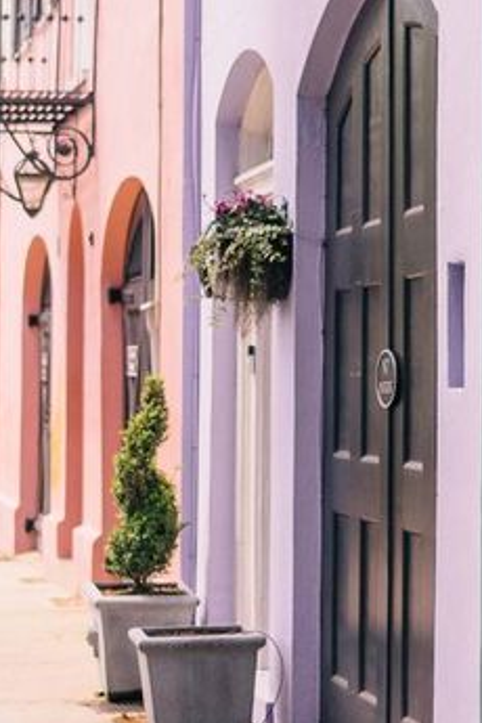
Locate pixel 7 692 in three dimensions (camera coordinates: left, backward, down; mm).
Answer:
(1159, -11622, 1637)

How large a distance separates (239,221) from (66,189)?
24.9 ft

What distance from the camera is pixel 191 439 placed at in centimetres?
1163

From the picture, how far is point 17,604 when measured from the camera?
16.2 m

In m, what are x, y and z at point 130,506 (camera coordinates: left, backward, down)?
(0.48, -10.19, 0.63)

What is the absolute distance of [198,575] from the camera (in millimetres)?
11317

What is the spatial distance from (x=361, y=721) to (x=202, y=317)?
3.25m

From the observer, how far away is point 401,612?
26.8 feet

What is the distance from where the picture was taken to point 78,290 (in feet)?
56.2

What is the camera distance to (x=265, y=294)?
9.46 m

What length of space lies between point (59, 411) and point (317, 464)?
26.2ft

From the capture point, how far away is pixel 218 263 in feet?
31.2

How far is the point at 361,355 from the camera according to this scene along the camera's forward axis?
8756mm

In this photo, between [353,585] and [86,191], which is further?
[86,191]

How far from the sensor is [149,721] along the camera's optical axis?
9313 mm

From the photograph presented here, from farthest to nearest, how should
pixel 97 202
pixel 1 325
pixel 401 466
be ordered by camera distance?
pixel 1 325 > pixel 97 202 > pixel 401 466

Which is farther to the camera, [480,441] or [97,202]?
[97,202]

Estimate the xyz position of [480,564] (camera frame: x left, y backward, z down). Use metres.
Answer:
(-0.70, -6.85, 0.59)

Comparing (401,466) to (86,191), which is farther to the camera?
(86,191)

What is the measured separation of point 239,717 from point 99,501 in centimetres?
618

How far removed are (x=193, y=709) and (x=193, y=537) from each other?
7.87 feet

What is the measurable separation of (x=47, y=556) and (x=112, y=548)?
792 centimetres

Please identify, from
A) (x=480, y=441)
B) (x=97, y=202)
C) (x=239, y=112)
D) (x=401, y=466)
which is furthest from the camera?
(x=97, y=202)
